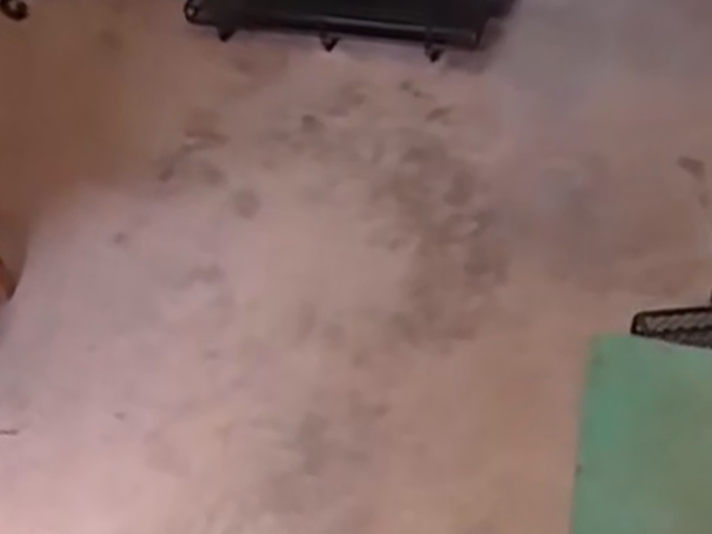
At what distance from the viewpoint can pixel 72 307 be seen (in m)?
1.64

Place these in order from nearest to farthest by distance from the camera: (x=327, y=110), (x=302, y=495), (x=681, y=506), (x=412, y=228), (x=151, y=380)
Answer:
(x=681, y=506), (x=302, y=495), (x=151, y=380), (x=412, y=228), (x=327, y=110)

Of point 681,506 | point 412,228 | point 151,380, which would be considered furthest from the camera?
point 412,228

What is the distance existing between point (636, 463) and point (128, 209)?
1318mm

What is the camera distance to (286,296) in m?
1.66

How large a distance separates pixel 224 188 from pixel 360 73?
46.6 centimetres

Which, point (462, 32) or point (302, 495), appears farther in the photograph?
point (462, 32)

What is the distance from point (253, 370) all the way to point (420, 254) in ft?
1.12

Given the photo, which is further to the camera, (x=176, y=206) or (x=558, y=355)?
(x=176, y=206)

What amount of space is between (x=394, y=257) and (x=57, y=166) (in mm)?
625

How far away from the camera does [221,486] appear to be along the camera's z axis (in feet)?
4.61

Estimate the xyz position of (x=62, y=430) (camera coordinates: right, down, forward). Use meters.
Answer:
(-0.412, 0.230, 1.424)

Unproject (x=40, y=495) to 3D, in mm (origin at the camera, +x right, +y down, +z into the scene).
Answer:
(-416, 302, 1342)

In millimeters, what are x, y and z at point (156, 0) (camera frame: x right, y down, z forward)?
(-465, -623, 2361)

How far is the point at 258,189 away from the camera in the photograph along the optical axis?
1811mm

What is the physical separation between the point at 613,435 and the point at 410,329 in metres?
0.91

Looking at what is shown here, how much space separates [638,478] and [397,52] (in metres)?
1.75

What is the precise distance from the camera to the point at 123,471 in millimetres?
1390

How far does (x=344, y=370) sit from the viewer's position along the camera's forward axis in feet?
4.74

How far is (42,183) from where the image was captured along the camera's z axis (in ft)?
5.78

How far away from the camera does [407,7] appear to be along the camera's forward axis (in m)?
2.25

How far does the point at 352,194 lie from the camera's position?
1.71m
